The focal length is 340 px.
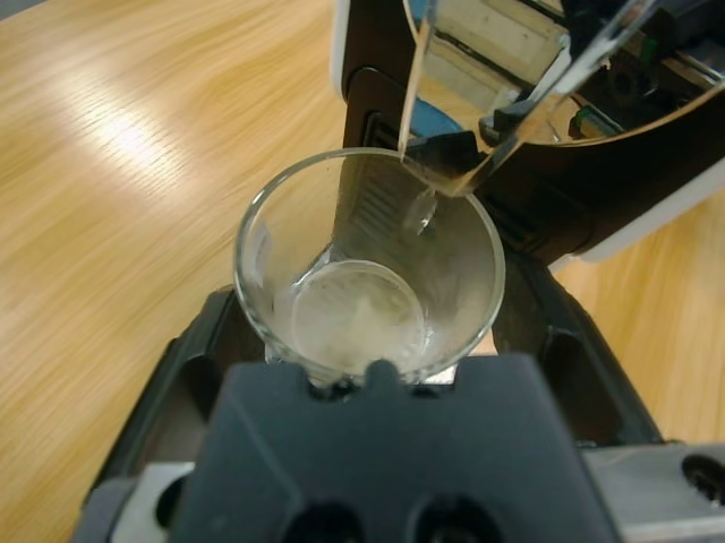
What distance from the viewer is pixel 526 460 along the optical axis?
0.044m

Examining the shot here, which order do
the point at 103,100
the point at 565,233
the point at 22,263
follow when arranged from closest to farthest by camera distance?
the point at 565,233
the point at 22,263
the point at 103,100

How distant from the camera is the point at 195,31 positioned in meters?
0.269

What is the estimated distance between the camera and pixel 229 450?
47mm

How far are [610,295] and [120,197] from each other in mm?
332

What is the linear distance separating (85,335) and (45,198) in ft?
0.300

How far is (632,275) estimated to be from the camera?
0.842 ft

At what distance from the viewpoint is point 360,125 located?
0.371 feet

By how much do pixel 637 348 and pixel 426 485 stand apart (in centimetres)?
25.8

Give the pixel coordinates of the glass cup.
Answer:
(368, 283)

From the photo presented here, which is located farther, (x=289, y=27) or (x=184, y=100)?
(x=289, y=27)

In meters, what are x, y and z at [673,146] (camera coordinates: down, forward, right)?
(-0.030, 0.068, 0.062)

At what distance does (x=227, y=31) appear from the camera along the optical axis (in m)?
0.276

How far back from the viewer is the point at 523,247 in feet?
0.361

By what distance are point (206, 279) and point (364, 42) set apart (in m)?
0.147

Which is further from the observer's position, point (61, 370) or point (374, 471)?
point (61, 370)

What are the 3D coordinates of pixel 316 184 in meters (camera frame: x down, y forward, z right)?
(-0.033, 0.101, -0.016)

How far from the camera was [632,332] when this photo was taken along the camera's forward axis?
235 millimetres
